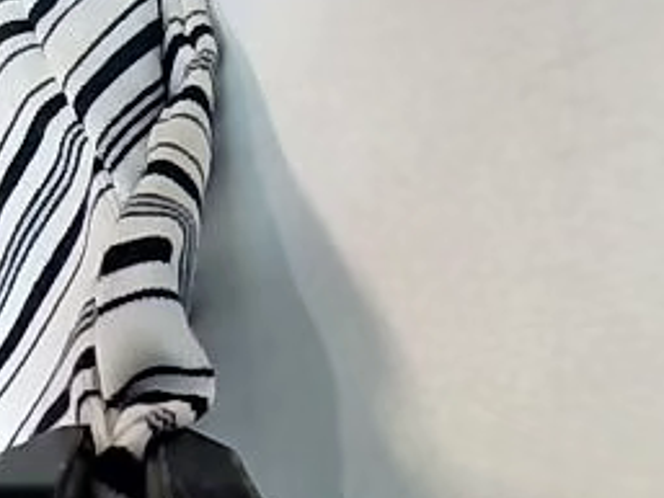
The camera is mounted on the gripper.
**Question:** Between the surface at <189, 148> and the surface at <71, 223>, what's closest to the camera?
**Answer:** The surface at <189, 148>

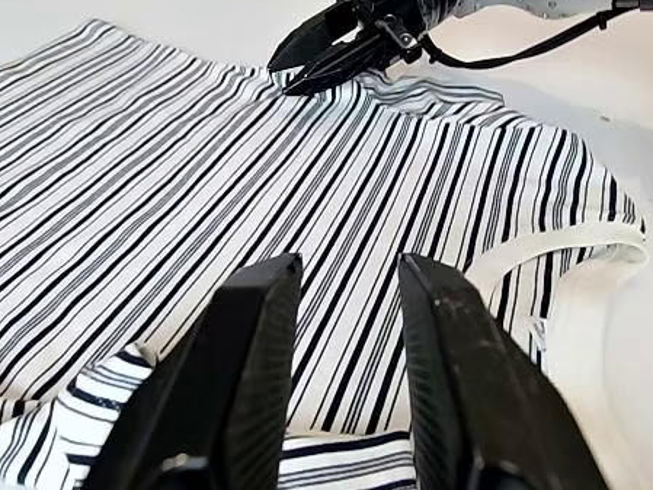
**Question:** Between the surface at <102, 327> and the surface at <471, 173>, what's closest to the camera?
**Answer:** The surface at <102, 327>

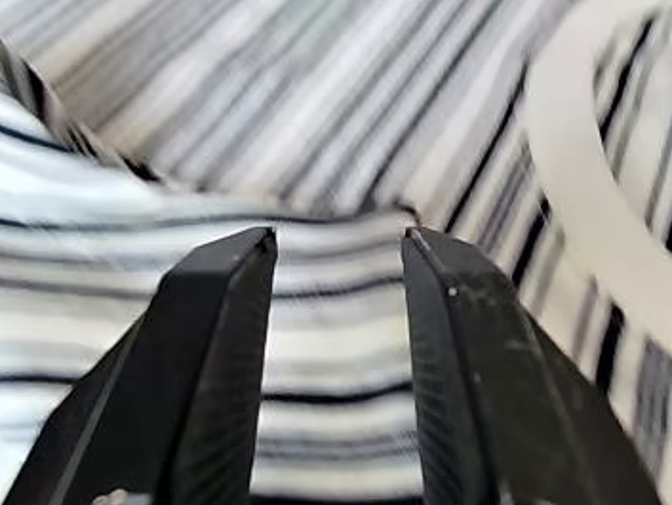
**Question:** Between the surface at <461, 176> and the surface at <122, 10>, what's closest to the camera?
**Answer:** The surface at <461, 176>

